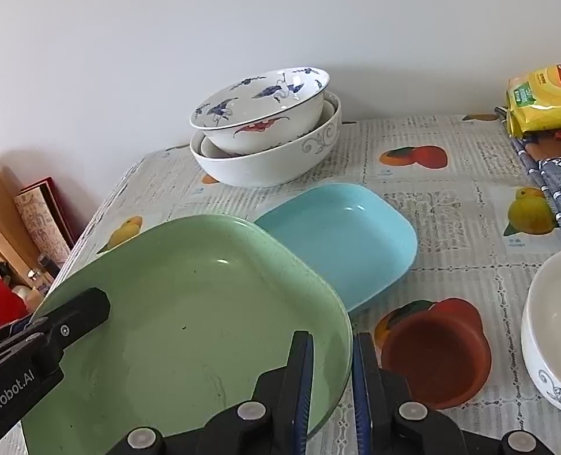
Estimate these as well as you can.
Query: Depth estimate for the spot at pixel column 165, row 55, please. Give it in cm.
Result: Its depth is about 51.9 centimeters.
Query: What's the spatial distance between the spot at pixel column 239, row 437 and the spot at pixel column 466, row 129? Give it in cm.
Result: Best guess: 48.7 centimeters.
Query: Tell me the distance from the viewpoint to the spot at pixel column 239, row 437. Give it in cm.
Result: I'd estimate 6.5 centimeters.
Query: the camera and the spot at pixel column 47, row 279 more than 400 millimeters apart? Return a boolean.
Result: true
